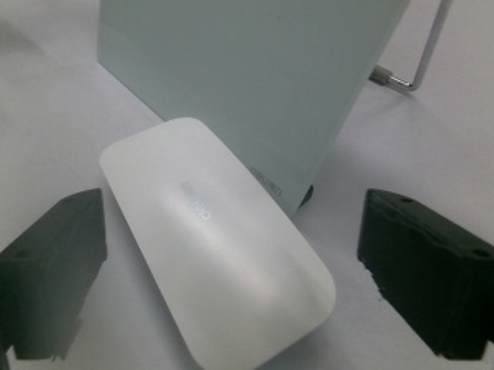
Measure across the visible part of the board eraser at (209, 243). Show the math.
Actual size ≈ 5.8 cm
Opposite edges: (151, 272), (280, 208)
Size in pixels = sqrt((280 - 151)^2 + (272 - 208)^2) = 144 px
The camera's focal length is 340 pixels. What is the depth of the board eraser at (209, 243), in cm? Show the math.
Distance = focal length * actual size / size in pixels = 340 * 5.8 / 144 = 13.7 cm
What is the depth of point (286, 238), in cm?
13.3
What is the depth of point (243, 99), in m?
0.168
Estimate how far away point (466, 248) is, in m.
0.065
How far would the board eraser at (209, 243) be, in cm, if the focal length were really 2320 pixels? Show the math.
Distance = focal length * actual size / size in pixels = 2320 * 5.8 / 144 = 93.4 cm
